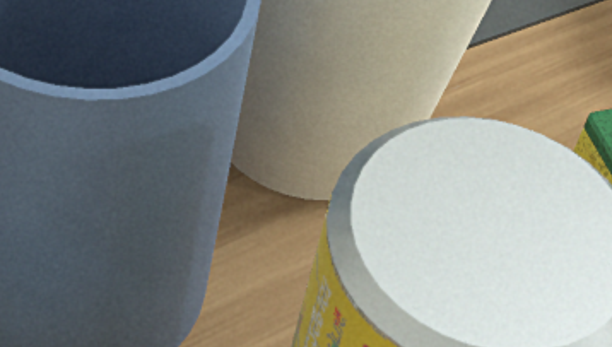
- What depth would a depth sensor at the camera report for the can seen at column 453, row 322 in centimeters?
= 30.3
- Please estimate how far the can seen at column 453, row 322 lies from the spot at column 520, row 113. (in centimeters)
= 21.7
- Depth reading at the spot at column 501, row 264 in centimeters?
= 31.3
